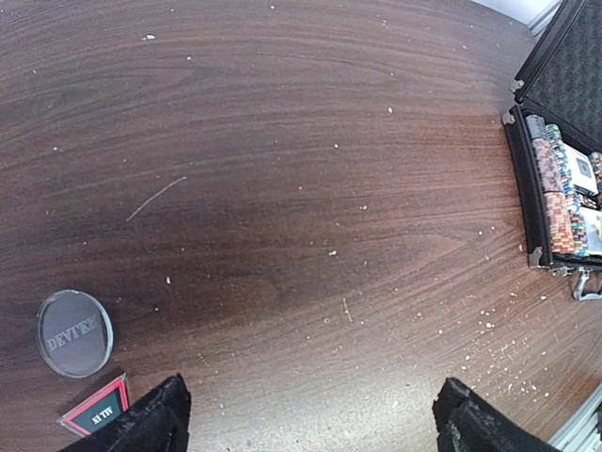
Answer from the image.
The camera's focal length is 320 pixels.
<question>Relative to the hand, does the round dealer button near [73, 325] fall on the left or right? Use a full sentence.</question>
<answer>The round dealer button near [73, 325] is positioned to the gripper's left.</answer>
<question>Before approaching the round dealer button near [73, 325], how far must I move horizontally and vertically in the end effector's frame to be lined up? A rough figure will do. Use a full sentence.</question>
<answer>In the gripper's frame, pointing the fingers straight at the round dealer button near [73, 325] calls for a shift of 17 cm to the left and 4 cm down.</answer>
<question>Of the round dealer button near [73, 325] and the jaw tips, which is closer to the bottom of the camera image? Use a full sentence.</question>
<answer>The jaw tips are closer to the bottom edge than the round dealer button near [73, 325].</answer>
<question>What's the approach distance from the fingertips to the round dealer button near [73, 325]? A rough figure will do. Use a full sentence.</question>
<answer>Depth-wise, along the approach, the round dealer button near [73, 325] lies in front of the fingers by 7 cm.</answer>
